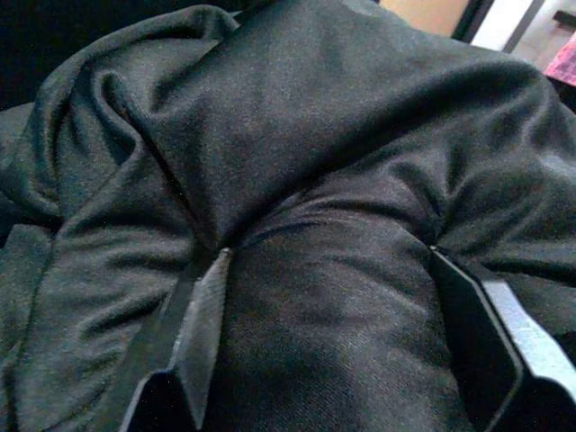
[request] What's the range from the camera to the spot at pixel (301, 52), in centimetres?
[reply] 10.5 centimetres
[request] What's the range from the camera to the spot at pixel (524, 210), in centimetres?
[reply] 10.5 centimetres
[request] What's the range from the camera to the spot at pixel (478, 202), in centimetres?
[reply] 10.7 centimetres
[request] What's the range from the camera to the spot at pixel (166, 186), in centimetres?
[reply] 10.2 centimetres
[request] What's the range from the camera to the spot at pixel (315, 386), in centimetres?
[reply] 7.4 centimetres
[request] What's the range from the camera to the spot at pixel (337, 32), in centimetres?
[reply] 11.0 centimetres
